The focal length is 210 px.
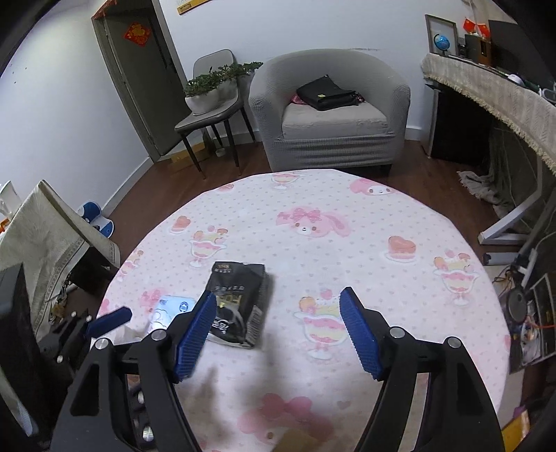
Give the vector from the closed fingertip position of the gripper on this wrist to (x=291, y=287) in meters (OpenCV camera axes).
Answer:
(0.011, 0.012, 0.061)

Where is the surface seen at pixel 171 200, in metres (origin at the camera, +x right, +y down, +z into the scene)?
(-0.750, -0.240, 1.356)

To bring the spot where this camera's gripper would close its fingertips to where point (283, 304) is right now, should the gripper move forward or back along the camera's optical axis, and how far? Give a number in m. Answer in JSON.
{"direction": "forward", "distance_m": 0.052}

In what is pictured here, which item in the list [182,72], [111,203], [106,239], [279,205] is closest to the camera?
[279,205]

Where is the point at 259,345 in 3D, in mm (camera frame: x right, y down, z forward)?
(-16, 92, 160)

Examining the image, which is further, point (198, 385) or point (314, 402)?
point (198, 385)

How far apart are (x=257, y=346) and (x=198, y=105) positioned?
4.481 feet

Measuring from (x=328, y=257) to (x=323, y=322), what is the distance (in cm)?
6.4

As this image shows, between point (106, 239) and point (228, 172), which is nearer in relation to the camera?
point (106, 239)

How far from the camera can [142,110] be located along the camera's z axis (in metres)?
1.645

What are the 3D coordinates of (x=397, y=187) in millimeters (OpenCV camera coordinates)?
(611, -239, 952)

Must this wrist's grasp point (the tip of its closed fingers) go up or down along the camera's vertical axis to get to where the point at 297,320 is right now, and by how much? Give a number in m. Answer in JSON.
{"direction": "down", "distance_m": 0.036}

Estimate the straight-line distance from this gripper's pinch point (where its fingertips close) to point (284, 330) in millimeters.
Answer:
56

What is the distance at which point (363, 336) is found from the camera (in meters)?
0.080

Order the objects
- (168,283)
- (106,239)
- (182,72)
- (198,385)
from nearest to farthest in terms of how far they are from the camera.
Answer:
(198,385) < (168,283) < (106,239) < (182,72)

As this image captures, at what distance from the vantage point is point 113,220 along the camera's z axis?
1.457m

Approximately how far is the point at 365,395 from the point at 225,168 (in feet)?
4.973

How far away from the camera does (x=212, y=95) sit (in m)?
1.072

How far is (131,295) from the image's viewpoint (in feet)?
0.728

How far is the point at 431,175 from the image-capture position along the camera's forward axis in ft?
3.151

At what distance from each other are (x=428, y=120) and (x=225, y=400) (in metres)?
1.516

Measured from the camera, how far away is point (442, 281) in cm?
15.2

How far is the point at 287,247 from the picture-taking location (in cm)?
22.0

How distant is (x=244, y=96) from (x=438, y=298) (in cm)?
156.2

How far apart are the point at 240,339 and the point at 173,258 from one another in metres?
0.154

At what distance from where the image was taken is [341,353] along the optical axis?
0.465 feet

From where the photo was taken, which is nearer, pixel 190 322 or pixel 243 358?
pixel 190 322
